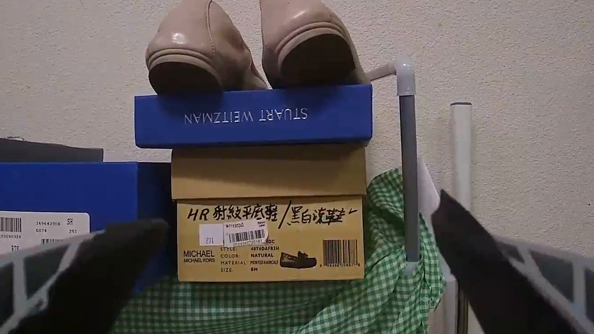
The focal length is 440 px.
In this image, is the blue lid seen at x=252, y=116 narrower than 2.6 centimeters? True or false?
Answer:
False.
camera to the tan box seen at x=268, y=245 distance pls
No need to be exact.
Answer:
32 centimeters.
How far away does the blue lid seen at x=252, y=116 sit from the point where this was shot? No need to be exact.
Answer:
30 centimeters.
